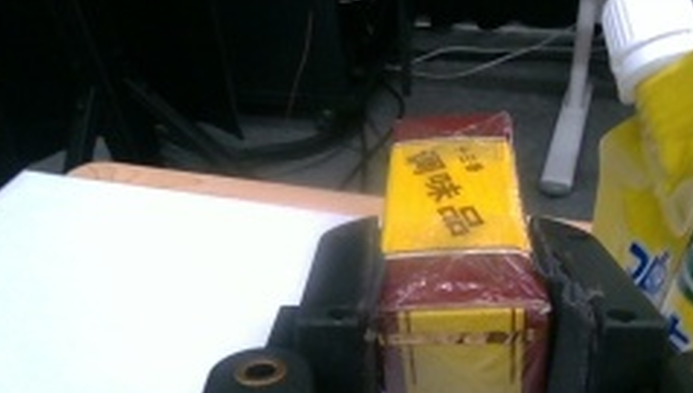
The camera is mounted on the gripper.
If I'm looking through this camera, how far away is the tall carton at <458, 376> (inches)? 3.3 in
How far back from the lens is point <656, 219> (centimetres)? 13.5 cm
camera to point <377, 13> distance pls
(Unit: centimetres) 170.2 cm
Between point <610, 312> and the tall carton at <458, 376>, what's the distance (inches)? 0.9 in
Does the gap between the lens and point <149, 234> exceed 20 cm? yes
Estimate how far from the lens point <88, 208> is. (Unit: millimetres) 444 mm
